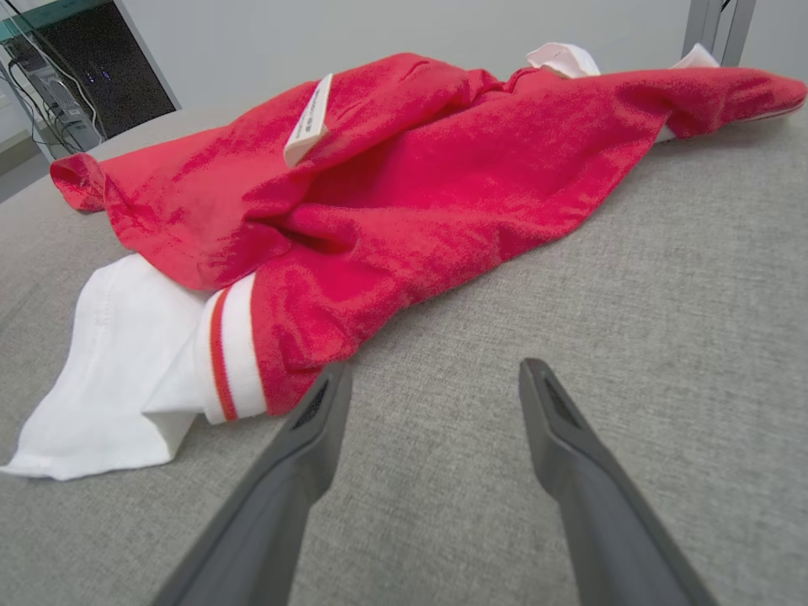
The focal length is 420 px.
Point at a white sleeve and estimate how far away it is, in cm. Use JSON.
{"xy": [136, 371], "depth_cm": 15.9}
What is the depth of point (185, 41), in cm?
77.0
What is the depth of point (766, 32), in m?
0.443
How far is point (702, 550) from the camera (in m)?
0.090
